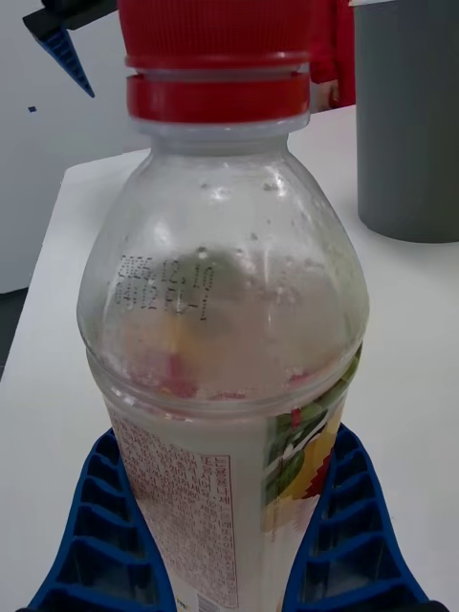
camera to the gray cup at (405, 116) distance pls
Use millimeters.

353mm

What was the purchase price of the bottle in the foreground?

Cannot be determined from the photo.

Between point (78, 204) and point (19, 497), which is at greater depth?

Point (78, 204)

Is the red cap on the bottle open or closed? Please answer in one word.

Closed

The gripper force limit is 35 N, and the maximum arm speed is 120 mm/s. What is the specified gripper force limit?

35 N

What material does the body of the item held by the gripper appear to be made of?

It appears to be made of clear plastic.

